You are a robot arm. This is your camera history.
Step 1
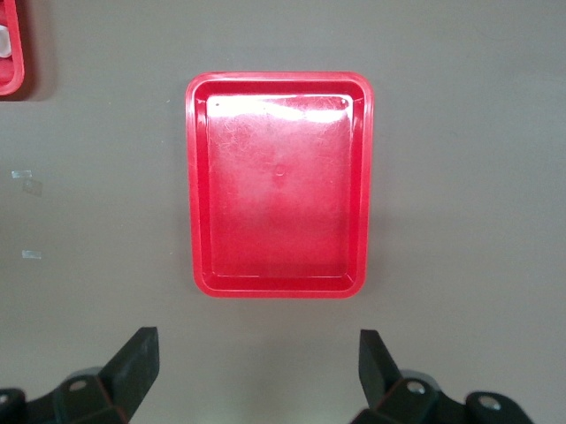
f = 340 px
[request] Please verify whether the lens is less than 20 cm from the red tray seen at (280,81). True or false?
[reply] False
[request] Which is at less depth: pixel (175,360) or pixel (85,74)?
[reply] Pixel (85,74)
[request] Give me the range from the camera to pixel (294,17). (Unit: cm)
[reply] 48.3 cm
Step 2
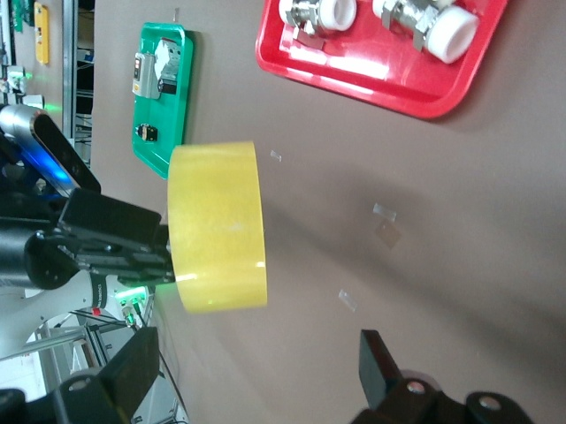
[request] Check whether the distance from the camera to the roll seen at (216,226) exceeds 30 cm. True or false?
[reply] False
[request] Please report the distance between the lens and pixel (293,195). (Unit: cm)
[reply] 51.4 cm
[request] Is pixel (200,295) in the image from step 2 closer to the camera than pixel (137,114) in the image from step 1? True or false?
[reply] True
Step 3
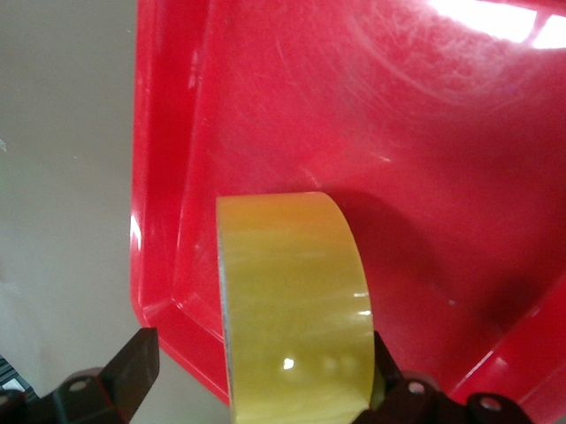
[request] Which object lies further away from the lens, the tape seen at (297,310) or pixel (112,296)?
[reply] Pixel (112,296)
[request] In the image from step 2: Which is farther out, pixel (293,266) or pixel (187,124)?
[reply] Pixel (187,124)
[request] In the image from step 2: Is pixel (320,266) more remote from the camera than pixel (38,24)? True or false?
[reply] False
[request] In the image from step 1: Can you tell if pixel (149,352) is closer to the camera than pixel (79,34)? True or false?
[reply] True
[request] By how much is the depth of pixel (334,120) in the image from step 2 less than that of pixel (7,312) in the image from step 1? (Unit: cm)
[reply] 12.8 cm
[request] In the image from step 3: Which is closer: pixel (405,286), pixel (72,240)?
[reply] Pixel (405,286)
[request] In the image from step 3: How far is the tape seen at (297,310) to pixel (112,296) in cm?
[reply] 33.9 cm
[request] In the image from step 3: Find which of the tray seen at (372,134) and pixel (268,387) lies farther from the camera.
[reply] The tray seen at (372,134)
